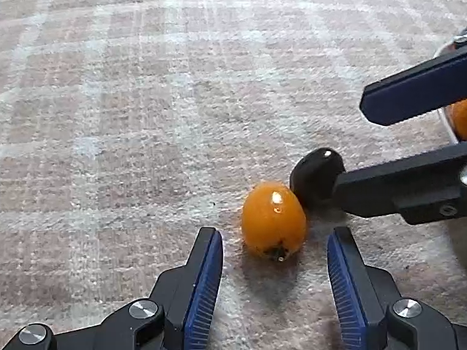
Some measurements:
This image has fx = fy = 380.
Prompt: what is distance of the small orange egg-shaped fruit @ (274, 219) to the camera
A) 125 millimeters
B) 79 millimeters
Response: A

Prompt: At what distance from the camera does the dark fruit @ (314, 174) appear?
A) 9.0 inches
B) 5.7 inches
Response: B

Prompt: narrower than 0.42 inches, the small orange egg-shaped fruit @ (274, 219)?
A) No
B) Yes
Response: A

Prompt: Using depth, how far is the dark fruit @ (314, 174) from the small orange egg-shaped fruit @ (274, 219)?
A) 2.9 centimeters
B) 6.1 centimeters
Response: A

